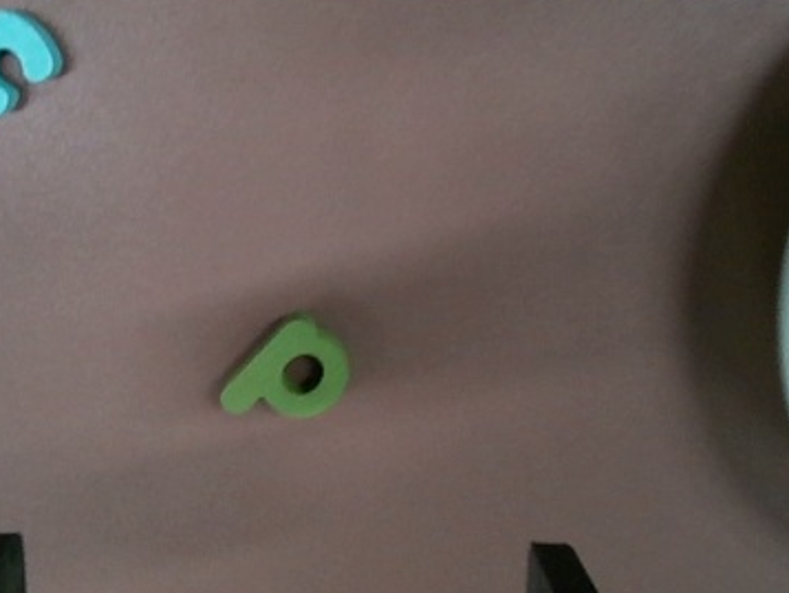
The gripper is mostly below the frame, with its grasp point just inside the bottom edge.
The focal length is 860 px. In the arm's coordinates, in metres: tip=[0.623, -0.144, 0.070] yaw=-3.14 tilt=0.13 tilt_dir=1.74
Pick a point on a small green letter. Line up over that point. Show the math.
Small green letter: pixel (267, 378)
Spot straight below the gripper: (287, 427)
Error right in the picture: about -0.005 m
Error up in the picture: about 0.017 m
Picture right, in the arm's axes = (cos(yaw), sin(yaw)) = (cos(-3.14), sin(-3.14)) = (-1.000, -0.002)
Picture up, in the arm's axes = (-sin(yaw), cos(yaw)) = (0.002, -1.000)
Move = error right * picture right + error up * picture up = -0.005 * (-1.000, -0.002) + 0.017 * (0.002, -1.000) = (0.005, -0.017) m
New position = tip + move = (0.623, -0.144) + (0.005, -0.017) = (0.628, -0.161) m
Length of the move = sqrt(0.005^2 + (-0.017)^2) = 0.018 m
Already lined up (within 0.02 m)? 0.018 < 0.02, so yes
